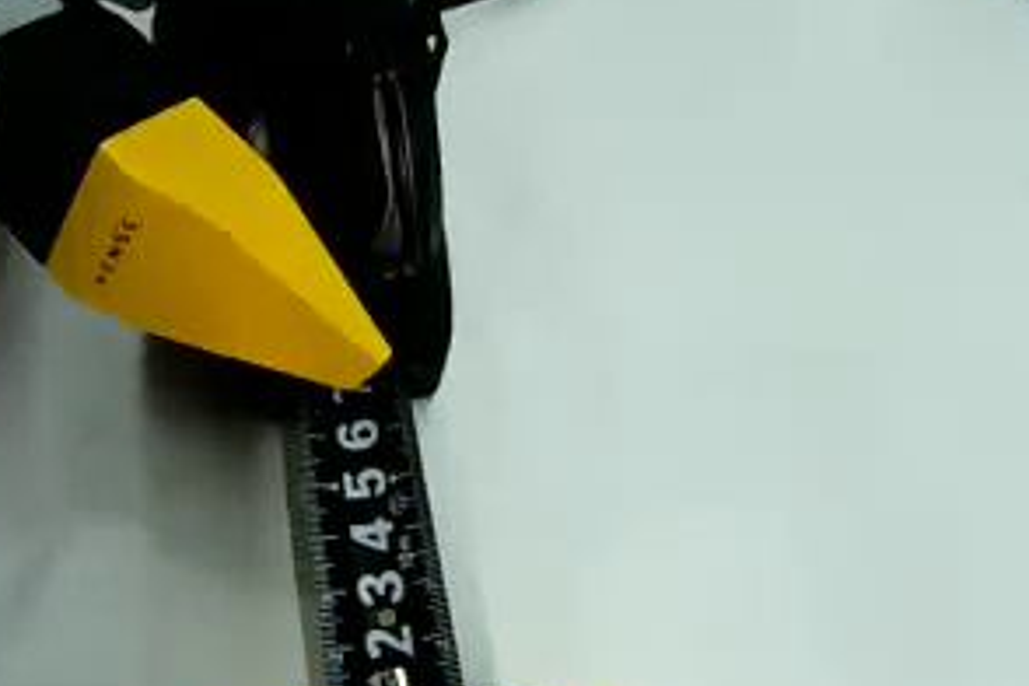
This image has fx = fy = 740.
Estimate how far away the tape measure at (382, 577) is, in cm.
12.2
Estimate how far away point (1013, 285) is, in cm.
15.8
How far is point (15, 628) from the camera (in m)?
0.133
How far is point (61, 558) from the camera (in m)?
0.140
